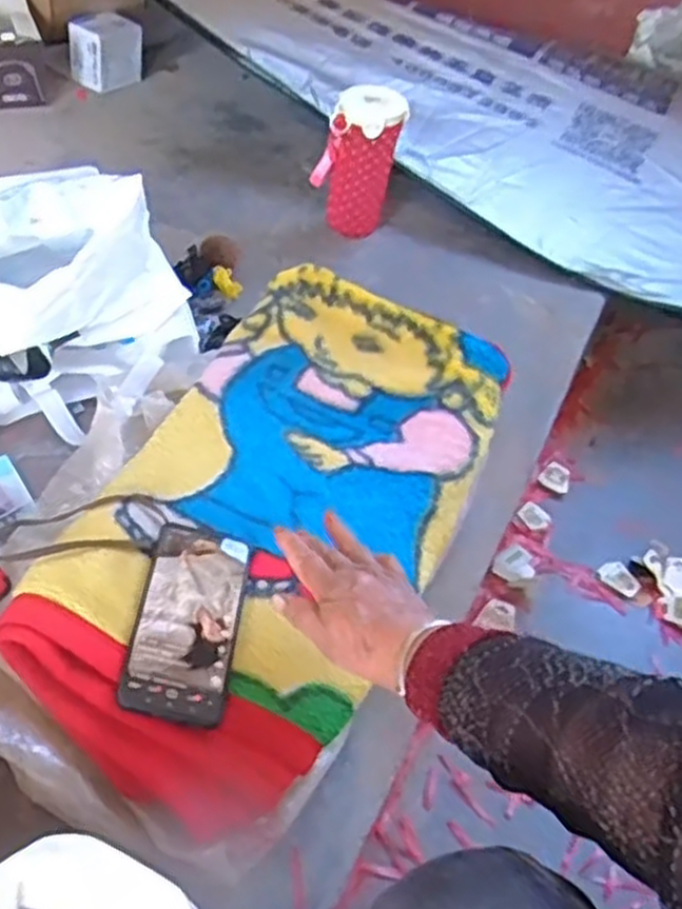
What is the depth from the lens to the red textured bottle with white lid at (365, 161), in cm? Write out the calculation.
Edge pixels: (377, 85), (337, 233)
Actual size across the line of sight ≈ 21.7 cm
Size in the image = √((377 - 337)² + (233 - 85)²) = 153 px
Focal length ≈ 830 px
Depth = focal length · actual size / size in the image = 830 · 21.7 / 153 = 117.7 cm
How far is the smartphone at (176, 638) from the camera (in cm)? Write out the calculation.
Edge pixels: (213, 533), (165, 722)
Actual size across the line of sight ≈ 15.0 cm
Size in the image = √((213 - 165)² + (722 - 533)²) = 195 px
Depth = focal length · actual size / size in the image = 830 · 15.0 / 195 = 63.8 cm
